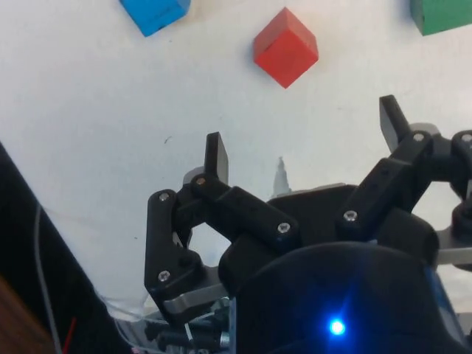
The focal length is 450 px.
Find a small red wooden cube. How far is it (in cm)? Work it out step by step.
Location: (285, 48)
Edge pixels: (264, 28), (306, 71)
Size in the image = √((306 − 264)² + (71 − 28)²) = 60 px
True size ≈ 6.6 cm
Distance from the camera = focal length × true size ÷ size in the image = 450 × 6.6 ÷ 60 = 49.5 cm
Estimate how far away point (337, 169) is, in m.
0.623
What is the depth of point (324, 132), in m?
0.581
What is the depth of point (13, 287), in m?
1.034
